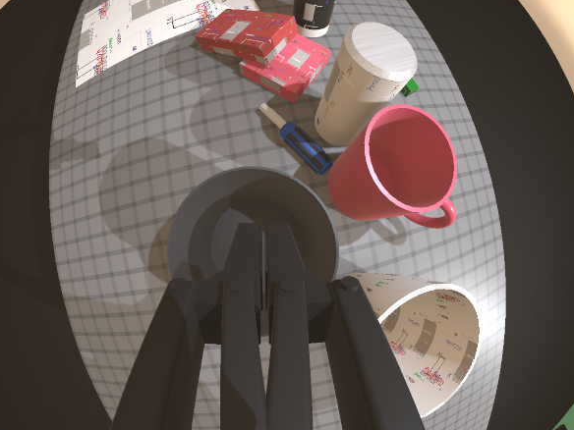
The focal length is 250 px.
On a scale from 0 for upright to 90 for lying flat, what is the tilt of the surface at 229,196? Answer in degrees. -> approx. 7 deg
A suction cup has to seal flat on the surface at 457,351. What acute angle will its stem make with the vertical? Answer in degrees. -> approx. 88 deg
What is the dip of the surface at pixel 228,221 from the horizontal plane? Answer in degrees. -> approx. 0 deg
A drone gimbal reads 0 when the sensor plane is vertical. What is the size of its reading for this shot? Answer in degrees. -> approx. 85 deg
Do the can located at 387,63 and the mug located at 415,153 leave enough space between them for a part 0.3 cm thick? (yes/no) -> yes
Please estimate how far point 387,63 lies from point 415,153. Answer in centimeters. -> approx. 9.7 cm
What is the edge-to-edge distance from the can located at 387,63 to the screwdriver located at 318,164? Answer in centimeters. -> approx. 1.2 cm
